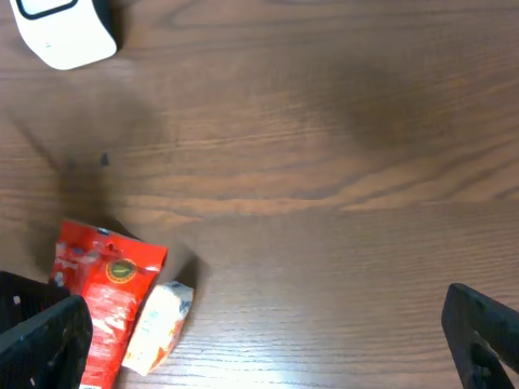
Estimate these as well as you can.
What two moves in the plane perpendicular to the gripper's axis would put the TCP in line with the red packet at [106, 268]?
15.0cm to the left, 13.7cm down
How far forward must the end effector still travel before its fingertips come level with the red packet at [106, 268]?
20.7cm
